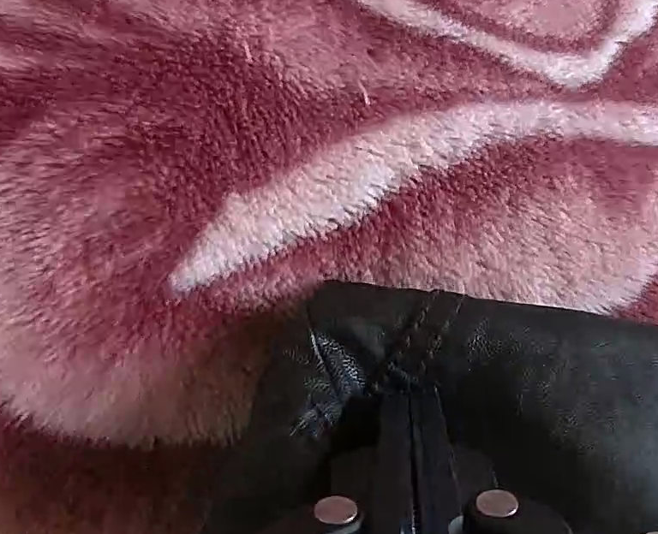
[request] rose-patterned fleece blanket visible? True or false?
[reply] true
